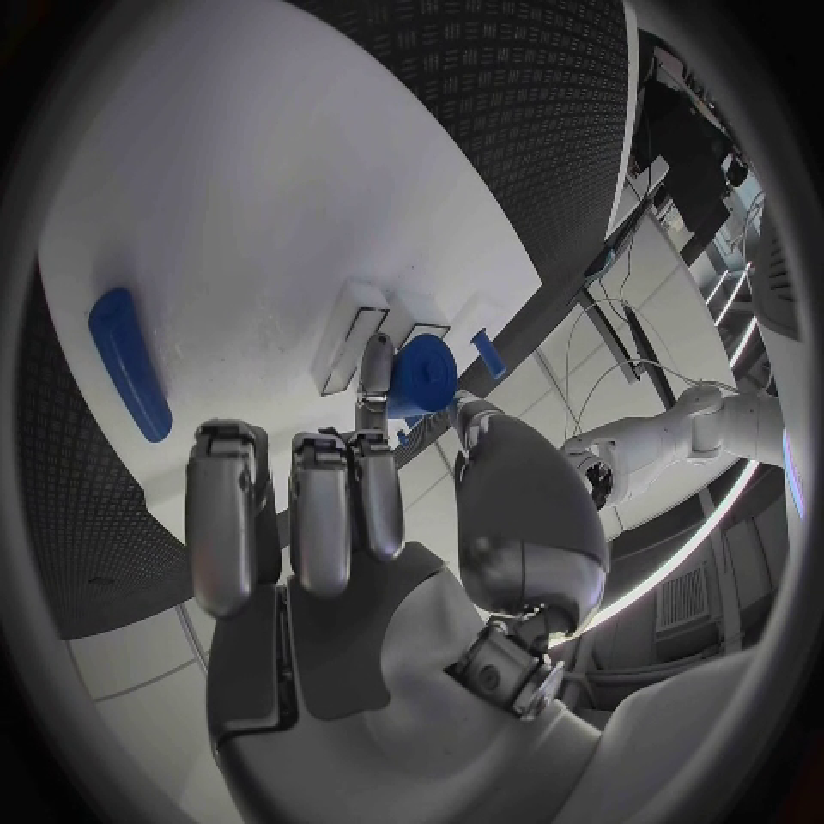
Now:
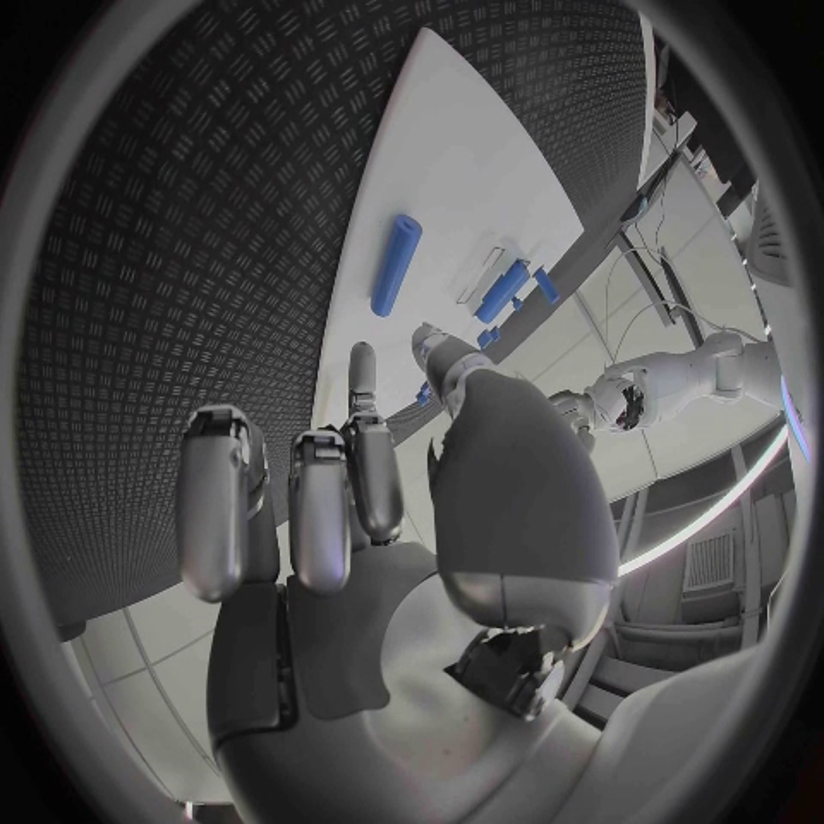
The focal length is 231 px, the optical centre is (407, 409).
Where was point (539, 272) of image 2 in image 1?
[480, 337]
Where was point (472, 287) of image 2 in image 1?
[345, 373]
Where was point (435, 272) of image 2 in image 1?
[262, 358]
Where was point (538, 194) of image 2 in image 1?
[456, 217]
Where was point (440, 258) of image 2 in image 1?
[258, 337]
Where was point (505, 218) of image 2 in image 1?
[389, 258]
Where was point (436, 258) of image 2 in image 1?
[249, 339]
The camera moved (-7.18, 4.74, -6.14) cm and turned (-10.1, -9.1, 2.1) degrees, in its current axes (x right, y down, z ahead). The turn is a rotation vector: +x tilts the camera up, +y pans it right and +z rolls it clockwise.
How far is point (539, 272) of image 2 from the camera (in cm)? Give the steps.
Same point in image 1: (480, 337)
Lens distortion: too large to triangulate
Depth by eye ≈ 26.2 cm
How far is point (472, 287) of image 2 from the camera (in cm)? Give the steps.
Same point in image 1: (345, 373)
Lens distortion: too large to triangulate
Depth by eye ≈ 18.5 cm
